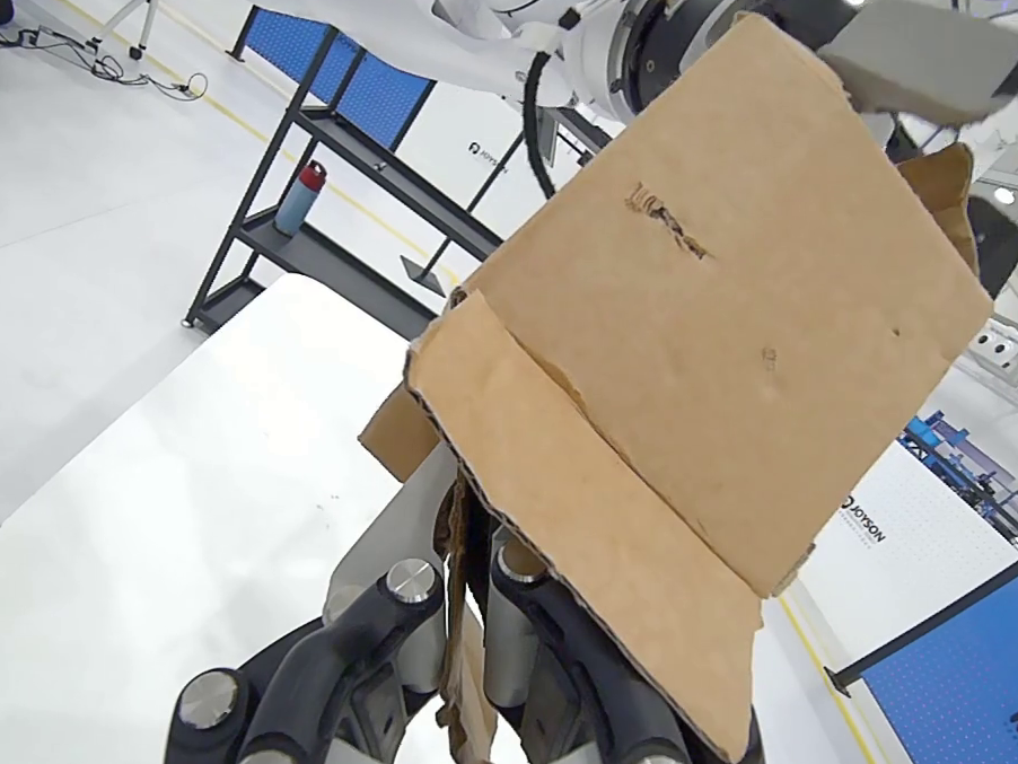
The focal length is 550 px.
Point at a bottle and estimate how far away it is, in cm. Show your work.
Location: (307, 186)
Edges: (280, 233), (319, 163)
Apparent size = √((319 − 280)² + (233 − 163)²) = 80 px
Real size ≈ 20.1 cm
Depth = focal length × real size ÷ apparent size = 550 × 20.1 ÷ 80 = 138.2 cm
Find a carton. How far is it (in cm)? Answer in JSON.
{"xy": [687, 356], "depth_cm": 10.3}
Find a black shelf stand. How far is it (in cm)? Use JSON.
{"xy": [307, 252], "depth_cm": 138.7}
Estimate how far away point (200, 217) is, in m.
1.718
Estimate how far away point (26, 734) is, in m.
0.222
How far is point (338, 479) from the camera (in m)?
0.448
